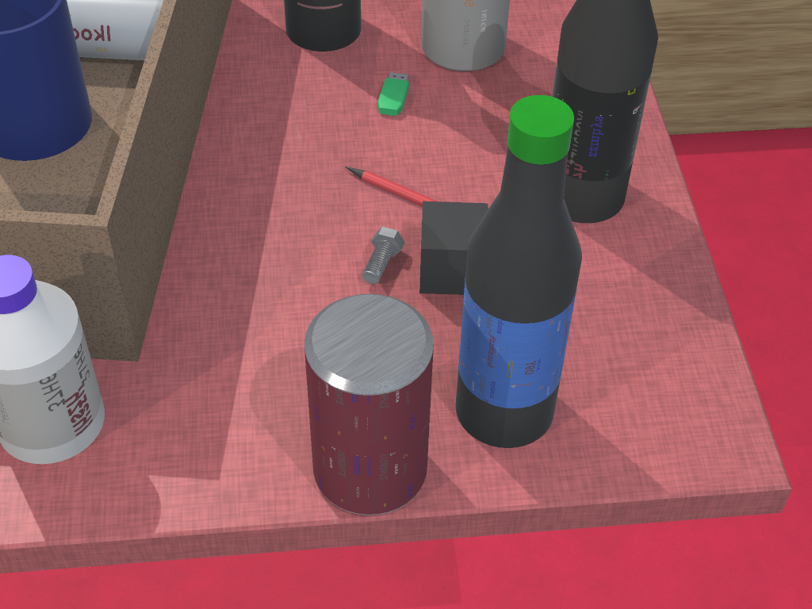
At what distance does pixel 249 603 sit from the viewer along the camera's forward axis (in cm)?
153.1

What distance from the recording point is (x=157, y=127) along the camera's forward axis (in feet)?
2.62

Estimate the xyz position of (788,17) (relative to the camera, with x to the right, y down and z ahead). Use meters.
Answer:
(0.584, -0.437, 1.930)

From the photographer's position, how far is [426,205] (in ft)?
2.69

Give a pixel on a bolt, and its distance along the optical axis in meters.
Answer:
[382,253], 0.830 meters

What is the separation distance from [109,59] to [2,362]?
1.234ft

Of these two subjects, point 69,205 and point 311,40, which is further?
point 311,40

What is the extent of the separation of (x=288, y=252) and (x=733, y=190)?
1318 millimetres

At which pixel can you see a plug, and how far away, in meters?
(393, 94), 0.943 meters

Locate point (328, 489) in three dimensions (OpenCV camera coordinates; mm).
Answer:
(-43, 104, 709)

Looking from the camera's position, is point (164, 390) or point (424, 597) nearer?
point (164, 390)

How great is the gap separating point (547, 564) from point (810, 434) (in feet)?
1.38

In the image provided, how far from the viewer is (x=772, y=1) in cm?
190.4

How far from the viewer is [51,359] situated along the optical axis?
0.68 m

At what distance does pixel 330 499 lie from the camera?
28.14 inches

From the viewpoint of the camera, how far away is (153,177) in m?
0.80

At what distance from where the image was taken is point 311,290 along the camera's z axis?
82.6 cm

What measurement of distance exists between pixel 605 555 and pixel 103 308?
0.99 m

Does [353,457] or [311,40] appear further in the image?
[311,40]
